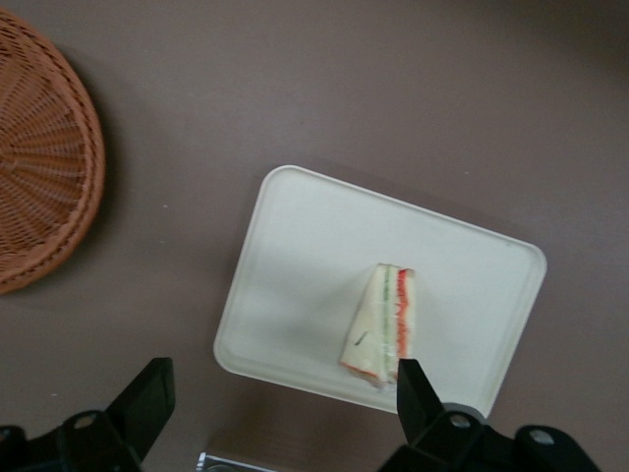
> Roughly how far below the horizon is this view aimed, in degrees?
81
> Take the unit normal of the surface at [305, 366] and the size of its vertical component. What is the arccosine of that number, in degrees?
1
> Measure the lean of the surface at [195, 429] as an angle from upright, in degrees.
90
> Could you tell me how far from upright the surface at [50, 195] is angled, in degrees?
88
